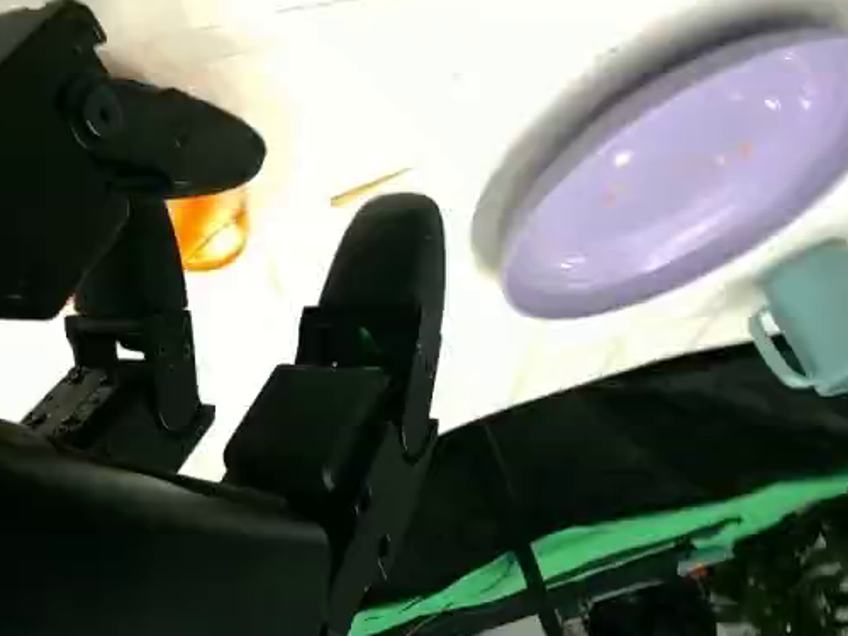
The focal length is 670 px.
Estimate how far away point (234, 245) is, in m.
0.27
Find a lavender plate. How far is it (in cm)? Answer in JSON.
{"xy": [682, 185], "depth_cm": 35.0}
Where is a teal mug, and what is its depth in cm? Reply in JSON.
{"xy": [830, 323], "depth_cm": 46.8}
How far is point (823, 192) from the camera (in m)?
0.35
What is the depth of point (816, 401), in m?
0.96
